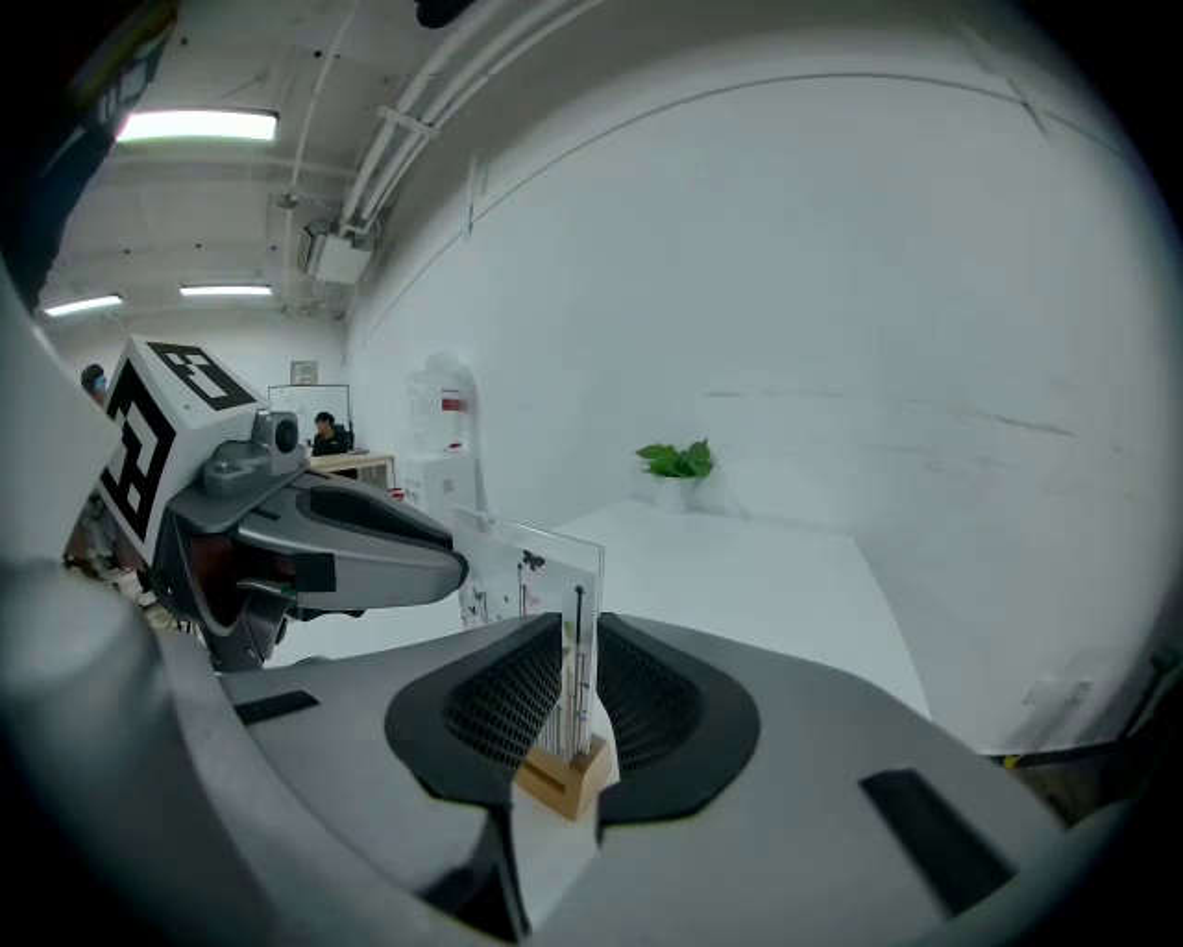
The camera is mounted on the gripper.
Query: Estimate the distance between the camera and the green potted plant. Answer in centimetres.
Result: About 64.9 cm.
